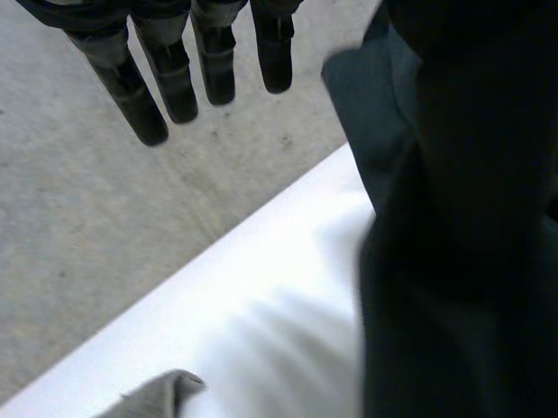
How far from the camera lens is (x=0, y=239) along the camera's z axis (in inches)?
18.19

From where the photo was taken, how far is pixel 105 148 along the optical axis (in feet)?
1.69

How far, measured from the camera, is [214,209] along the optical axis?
59.8 cm

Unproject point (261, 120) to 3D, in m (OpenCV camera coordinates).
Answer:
(-0.030, -0.158, 0.631)

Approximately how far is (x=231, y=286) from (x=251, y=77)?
1.237 ft

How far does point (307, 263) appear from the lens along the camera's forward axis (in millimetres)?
369

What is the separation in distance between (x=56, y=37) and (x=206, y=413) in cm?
50.8

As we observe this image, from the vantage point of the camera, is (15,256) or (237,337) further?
(15,256)

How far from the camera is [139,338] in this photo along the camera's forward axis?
42.8 centimetres

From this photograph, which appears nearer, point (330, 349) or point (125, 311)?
point (330, 349)

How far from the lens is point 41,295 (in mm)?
487

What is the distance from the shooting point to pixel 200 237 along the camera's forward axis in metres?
0.59

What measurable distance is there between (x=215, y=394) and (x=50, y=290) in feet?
1.16

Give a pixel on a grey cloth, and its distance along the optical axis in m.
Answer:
[155, 398], 0.258 m

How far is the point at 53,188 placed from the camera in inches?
19.18

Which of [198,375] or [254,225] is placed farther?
[254,225]

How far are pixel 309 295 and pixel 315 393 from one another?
0.10m

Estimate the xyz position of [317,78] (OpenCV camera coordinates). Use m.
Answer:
(0.075, -0.251, 0.680)
